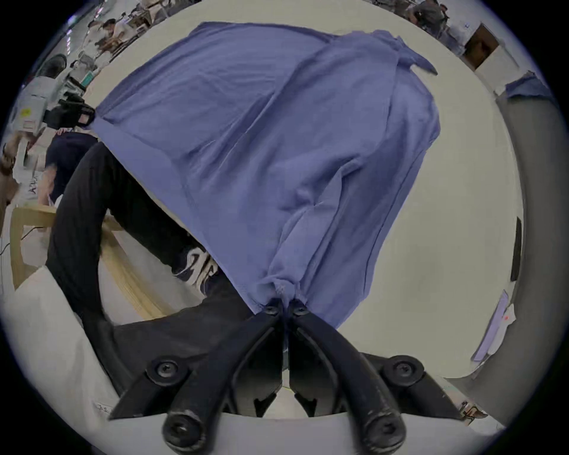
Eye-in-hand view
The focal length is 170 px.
- How far is it from the surface at 180,114 over to the surface at 322,122, in millimeters? Just the number.
= 151
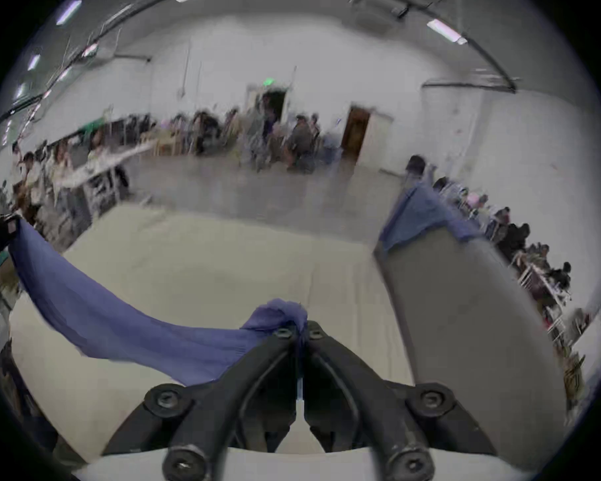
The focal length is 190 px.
- How far is it from the surface at 405,358 over to the surface at 187,175, in millimeters? Just the number.
= 3850
